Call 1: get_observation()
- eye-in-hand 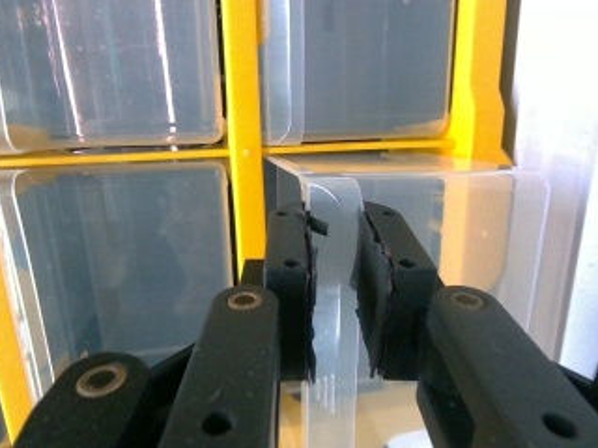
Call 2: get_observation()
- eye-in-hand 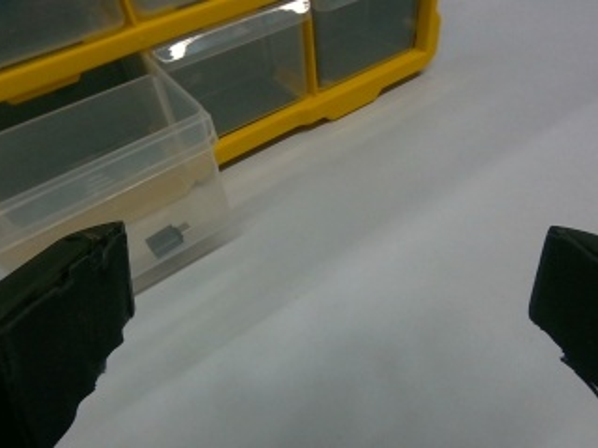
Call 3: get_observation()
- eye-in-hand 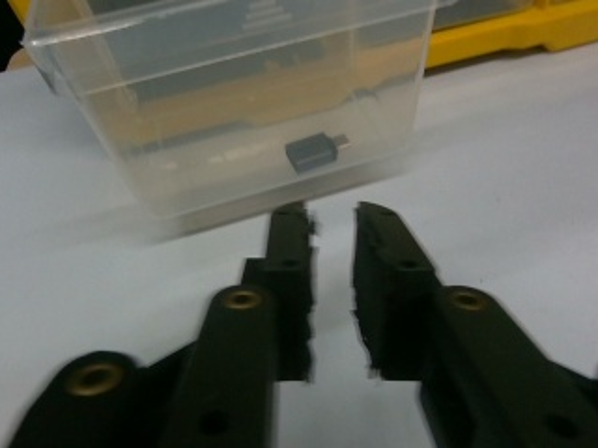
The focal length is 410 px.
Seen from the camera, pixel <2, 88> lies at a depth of 11.2 in.
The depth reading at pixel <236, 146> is 6.0 in.
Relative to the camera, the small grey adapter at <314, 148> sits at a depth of 6.5 in.
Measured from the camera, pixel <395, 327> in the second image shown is 8.7 in away.
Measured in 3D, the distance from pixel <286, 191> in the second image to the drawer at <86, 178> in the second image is 6.0 in.
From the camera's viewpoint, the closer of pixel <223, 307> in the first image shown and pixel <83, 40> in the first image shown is pixel <223, 307> in the first image shown.
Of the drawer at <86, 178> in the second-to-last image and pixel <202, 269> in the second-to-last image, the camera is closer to the drawer at <86, 178> in the second-to-last image.
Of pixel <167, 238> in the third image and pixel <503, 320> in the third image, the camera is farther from pixel <167, 238> in the third image.
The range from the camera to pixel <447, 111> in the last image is 8.9 in.
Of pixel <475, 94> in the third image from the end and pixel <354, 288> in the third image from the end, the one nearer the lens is pixel <354, 288> in the third image from the end.
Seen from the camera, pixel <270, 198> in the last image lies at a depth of 7.8 in.
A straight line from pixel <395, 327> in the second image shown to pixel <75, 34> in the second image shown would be 9.3 in long.
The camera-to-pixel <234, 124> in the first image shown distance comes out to 5.9 in.
